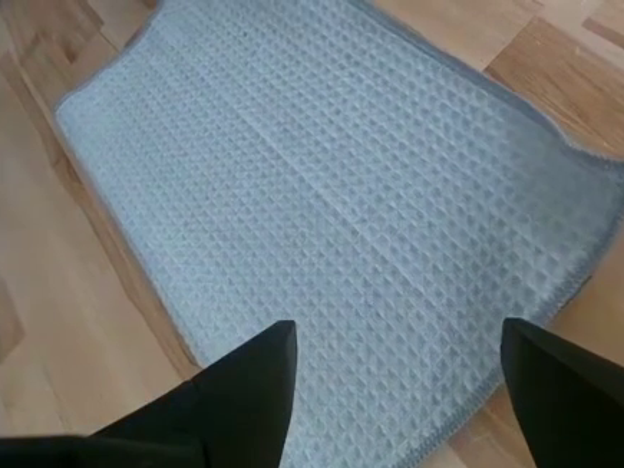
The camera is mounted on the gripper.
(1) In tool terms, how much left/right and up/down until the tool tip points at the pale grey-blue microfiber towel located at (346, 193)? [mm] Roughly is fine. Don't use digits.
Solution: left: eighteen millimetres and up: three millimetres
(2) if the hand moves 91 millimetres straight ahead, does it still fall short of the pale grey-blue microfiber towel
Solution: yes
